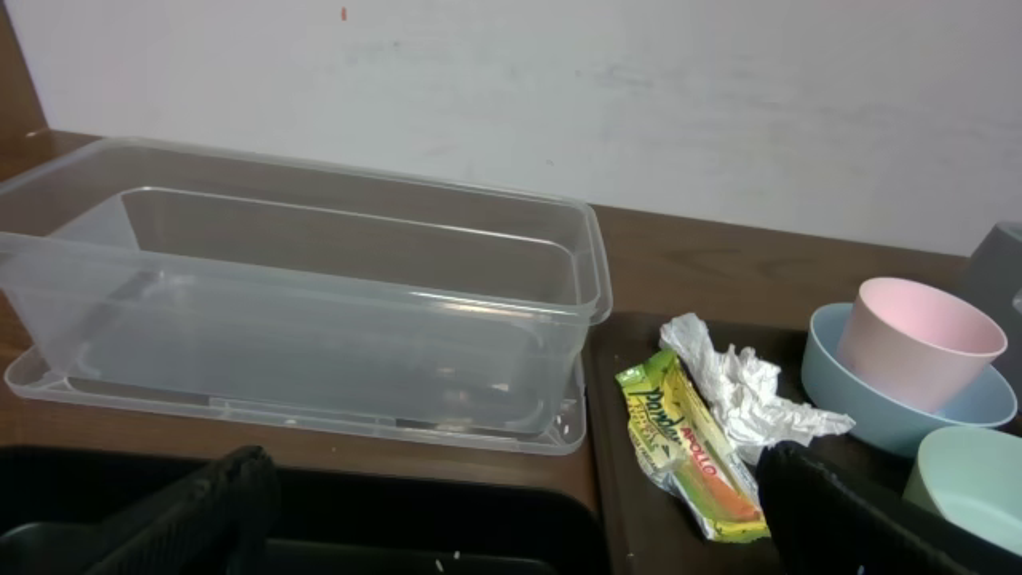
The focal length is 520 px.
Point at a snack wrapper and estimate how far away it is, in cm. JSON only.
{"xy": [690, 462], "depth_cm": 29.8}
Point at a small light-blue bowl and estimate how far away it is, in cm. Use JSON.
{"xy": [891, 428], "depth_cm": 31.1}
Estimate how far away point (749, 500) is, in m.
0.279
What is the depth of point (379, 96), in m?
0.560
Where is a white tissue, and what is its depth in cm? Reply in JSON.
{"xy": [760, 420], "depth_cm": 31.5}
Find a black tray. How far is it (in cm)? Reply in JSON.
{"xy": [363, 524], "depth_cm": 23.7}
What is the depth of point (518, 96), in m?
0.555
